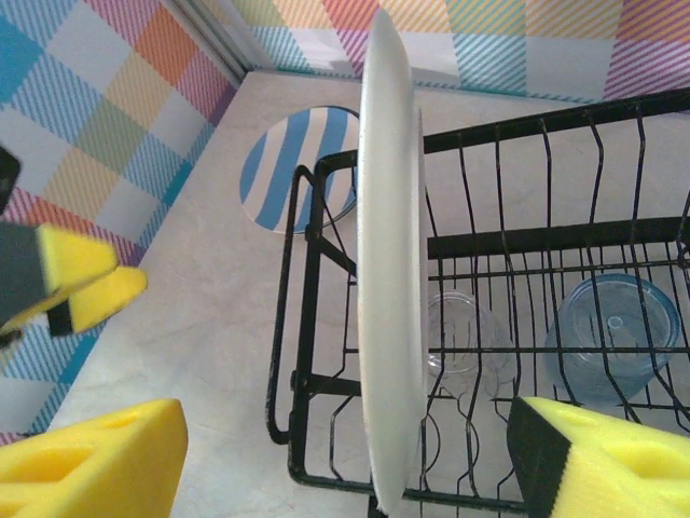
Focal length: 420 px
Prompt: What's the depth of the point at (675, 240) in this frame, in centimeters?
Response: 37.2 centimeters

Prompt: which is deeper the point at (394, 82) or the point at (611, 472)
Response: the point at (394, 82)

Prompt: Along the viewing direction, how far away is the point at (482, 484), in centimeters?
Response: 40.0 centimeters

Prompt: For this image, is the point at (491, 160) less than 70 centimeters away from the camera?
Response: yep

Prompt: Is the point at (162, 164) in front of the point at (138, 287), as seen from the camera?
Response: nope

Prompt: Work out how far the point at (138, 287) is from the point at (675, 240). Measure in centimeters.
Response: 45.9 centimeters

